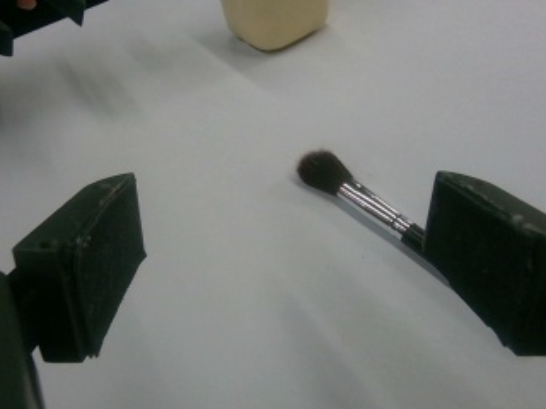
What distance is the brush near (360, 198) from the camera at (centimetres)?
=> 21.9 centimetres.
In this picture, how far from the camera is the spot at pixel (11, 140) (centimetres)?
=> 32.8 centimetres.
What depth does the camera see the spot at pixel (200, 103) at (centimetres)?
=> 31.3 centimetres.
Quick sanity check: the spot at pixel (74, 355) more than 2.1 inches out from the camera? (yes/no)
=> Yes.
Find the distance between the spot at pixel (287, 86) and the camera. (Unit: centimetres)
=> 30.9 centimetres.
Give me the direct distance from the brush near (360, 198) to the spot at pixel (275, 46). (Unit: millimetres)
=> 193 millimetres.
